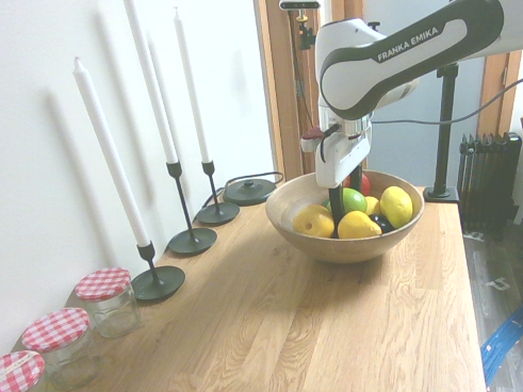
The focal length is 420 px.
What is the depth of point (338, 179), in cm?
71.5
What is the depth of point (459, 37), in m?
0.481
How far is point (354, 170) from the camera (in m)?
0.834
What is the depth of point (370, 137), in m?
0.840
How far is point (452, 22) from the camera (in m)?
0.479
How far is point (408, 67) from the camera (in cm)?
52.2
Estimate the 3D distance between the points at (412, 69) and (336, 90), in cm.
10.8
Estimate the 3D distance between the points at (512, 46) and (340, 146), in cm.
29.6
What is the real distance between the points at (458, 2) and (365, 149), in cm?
37.9
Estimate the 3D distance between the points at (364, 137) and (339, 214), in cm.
16.2
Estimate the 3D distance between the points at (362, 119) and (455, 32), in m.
0.255
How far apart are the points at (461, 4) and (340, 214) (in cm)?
40.8
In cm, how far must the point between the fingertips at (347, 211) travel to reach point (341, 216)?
5.2
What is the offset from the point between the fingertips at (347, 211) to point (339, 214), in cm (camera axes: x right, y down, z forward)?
-2.0, 0.7, -5.0
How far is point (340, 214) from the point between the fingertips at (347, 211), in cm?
5.4
